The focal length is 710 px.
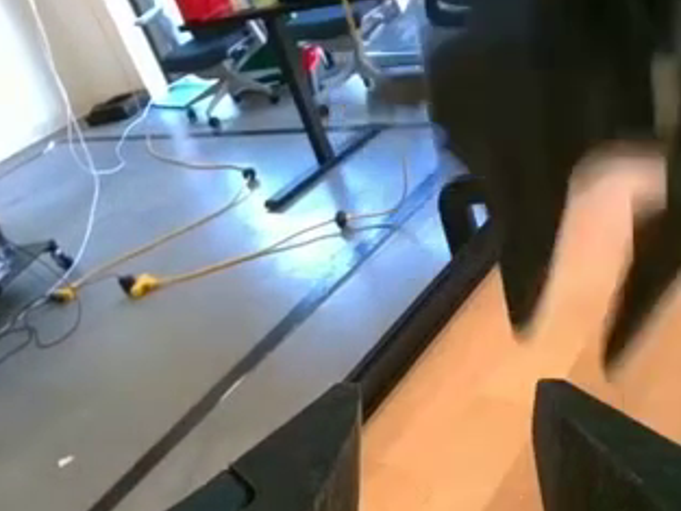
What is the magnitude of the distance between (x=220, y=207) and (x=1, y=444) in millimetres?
1443

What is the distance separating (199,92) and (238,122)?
2.295 ft

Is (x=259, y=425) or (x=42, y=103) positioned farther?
(x=42, y=103)

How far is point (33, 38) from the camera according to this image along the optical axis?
4.870m

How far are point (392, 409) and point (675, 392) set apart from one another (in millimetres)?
162

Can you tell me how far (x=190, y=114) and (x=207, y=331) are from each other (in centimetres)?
281.2

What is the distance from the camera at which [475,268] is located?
0.515 m

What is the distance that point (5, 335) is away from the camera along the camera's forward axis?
2835mm

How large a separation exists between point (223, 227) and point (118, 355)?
0.848 metres

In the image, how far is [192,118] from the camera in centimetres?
474.6

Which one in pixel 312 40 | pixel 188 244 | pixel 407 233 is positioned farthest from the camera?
pixel 312 40

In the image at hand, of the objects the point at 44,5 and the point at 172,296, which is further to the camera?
the point at 44,5

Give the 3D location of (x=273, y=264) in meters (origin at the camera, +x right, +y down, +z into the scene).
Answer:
(-0.246, 0.036, 2.634)

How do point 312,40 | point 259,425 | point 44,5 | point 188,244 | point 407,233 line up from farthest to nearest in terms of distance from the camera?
point 44,5
point 312,40
point 188,244
point 407,233
point 259,425

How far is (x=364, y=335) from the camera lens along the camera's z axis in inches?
80.49

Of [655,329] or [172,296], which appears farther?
[172,296]

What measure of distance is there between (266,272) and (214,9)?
0.983m

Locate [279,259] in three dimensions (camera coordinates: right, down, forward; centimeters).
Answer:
(-22.4, 2.0, 265.6)

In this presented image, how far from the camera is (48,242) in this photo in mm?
3248

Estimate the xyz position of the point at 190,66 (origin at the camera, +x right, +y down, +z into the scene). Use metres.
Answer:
(-0.983, -1.244, 4.778)

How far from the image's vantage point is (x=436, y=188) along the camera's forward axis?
2.713m

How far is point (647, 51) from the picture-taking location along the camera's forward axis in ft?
0.650

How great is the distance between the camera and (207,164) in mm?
3875
